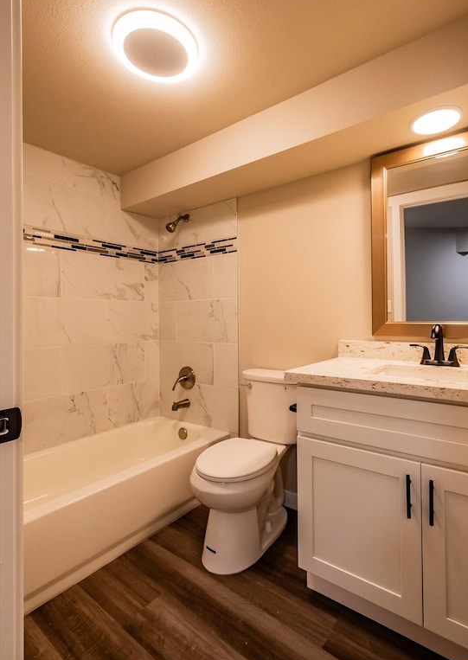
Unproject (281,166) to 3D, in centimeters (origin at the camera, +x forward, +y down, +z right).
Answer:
(175, -87, 26)

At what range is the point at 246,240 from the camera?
87.1 inches

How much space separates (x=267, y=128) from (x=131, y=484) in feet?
6.24

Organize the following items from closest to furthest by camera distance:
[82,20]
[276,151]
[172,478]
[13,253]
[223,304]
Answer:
[13,253] → [82,20] → [276,151] → [172,478] → [223,304]

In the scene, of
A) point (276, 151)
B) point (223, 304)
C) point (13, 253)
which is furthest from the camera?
point (223, 304)

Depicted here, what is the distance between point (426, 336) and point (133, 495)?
1.64 meters

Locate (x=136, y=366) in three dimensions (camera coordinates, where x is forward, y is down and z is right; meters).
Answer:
(2.59, 0.28, -0.74)

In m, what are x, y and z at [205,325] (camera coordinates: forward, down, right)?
(2.44, -0.03, -0.20)

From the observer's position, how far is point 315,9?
1.11 meters

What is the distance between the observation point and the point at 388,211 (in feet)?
5.37

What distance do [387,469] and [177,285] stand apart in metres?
1.94

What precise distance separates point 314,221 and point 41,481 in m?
2.20

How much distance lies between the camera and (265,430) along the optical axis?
1904 millimetres

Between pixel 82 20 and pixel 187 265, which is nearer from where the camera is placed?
pixel 82 20

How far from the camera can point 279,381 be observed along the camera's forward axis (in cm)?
184

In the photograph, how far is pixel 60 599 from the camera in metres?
1.44

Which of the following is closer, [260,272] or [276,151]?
[276,151]

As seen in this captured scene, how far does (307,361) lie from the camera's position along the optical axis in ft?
6.49

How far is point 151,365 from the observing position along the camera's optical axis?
270 centimetres

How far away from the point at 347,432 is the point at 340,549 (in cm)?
45

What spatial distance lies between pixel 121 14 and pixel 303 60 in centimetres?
69

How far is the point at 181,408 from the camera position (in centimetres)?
257

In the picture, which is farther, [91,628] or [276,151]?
[276,151]
